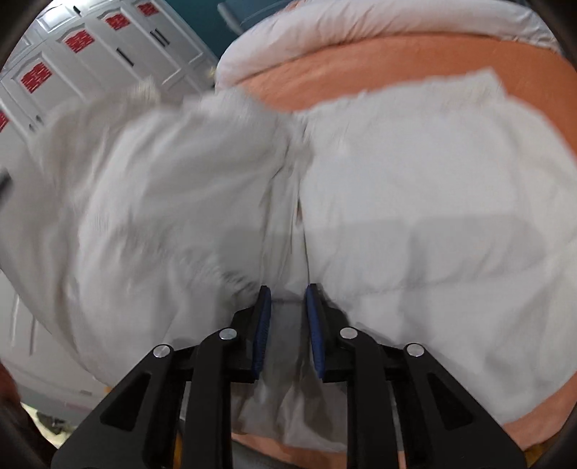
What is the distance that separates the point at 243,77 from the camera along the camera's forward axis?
80.8 cm

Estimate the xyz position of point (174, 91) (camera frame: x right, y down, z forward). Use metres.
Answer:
(-0.841, -1.047, 1.209)

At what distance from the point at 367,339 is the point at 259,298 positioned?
0.172ft

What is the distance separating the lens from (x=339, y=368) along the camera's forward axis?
2.48 inches

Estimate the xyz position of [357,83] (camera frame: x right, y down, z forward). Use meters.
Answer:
(0.134, -0.301, 0.352)

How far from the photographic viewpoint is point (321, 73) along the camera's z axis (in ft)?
1.533

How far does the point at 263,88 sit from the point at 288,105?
27.3cm

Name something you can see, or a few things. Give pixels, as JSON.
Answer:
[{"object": "white coat", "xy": [414, 201]}]

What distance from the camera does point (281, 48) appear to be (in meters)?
0.656

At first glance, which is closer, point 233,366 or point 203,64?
point 233,366

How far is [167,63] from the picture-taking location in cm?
109.8

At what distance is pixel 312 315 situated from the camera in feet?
0.298

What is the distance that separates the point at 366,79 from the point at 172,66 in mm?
1634

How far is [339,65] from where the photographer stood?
447 millimetres

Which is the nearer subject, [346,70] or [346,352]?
[346,352]

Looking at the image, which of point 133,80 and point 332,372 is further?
point 133,80

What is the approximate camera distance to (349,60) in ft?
1.469

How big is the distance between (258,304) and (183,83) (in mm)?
1862
